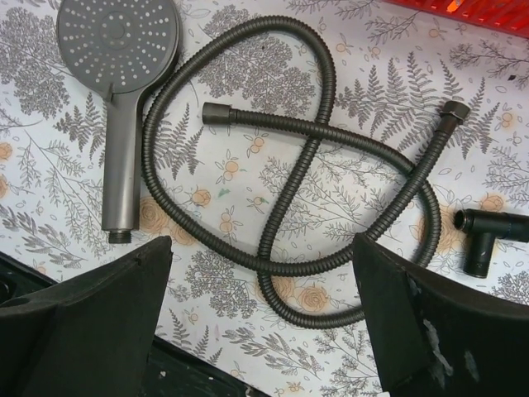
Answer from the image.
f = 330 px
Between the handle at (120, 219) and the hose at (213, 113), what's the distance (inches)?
5 in

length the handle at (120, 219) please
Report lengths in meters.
0.14 m

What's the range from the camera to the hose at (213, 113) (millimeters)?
304 mm

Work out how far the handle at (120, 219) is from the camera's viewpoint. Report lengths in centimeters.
28 cm

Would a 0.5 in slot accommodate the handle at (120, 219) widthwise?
No

